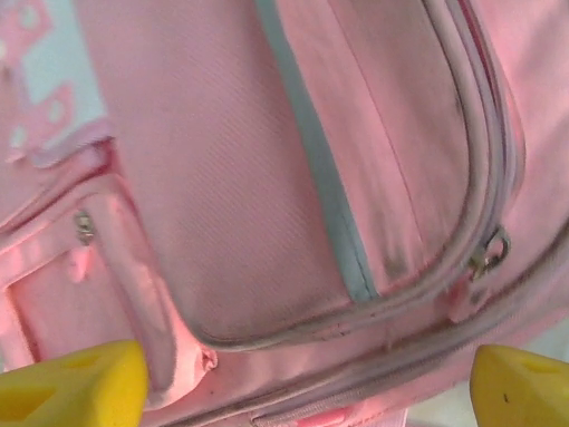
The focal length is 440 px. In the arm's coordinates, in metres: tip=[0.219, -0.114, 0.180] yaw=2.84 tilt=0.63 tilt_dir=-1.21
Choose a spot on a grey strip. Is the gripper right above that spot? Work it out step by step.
Grey strip: pixel (340, 225)
Spot straight below the gripper: (362, 325)
Offset right in the image ≈ -0.005 m
Offset up in the image ≈ 0.030 m
Image right, in the arm's axes = (cos(yaw), sin(yaw)) = (cos(2.84), sin(2.84)) = (-0.955, 0.297)
Image up, in the arm's axes = (-sin(yaw), cos(yaw)) = (-0.297, -0.955)
Move = offset right · image right + offset up · image up = -0.005 · (-0.955, 0.297) + 0.030 · (-0.297, -0.955) = (-0.004, -0.030) m
Goal = tip + move = (0.219, -0.114) + (-0.004, -0.030) = (0.215, -0.144) m
Distance to move = √((-0.004)² + (-0.030)²) = 0.030 m
Lined up (within 0.02 m)? 0.030 ≥ 0.02, so no
